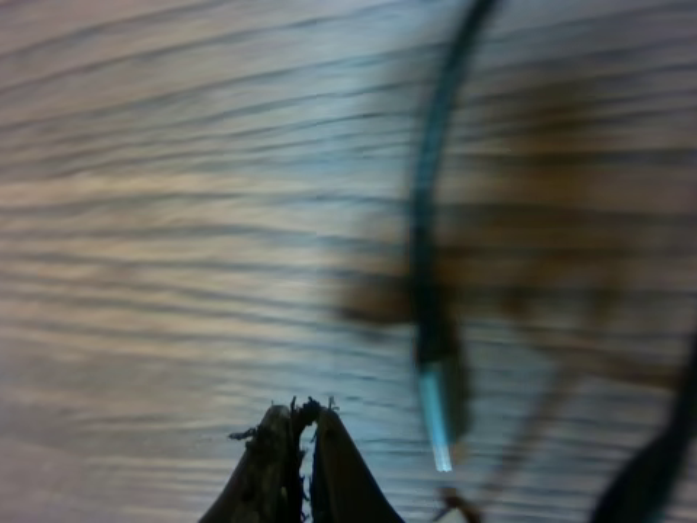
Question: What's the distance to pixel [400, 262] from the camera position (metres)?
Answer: 0.108m.

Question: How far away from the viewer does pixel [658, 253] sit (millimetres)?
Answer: 98mm.

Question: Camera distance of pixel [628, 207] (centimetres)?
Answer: 9.6cm.

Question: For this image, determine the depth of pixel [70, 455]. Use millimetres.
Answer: 153mm.

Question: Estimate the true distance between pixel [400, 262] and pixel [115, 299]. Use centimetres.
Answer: 8.0cm.

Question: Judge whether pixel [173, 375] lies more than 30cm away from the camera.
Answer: No.

